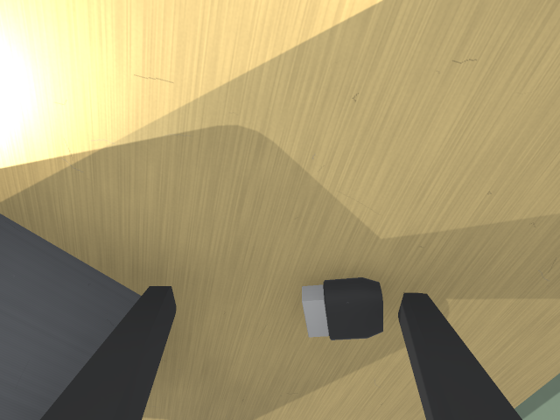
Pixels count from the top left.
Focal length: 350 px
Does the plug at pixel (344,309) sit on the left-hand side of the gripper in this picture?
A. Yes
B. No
B
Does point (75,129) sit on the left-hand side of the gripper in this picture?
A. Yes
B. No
A
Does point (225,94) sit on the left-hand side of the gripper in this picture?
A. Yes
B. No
A
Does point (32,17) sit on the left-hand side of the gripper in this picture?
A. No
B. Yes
B
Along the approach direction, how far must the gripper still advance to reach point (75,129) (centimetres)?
1.0 centimetres.
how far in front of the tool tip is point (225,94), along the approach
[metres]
0.009 metres.
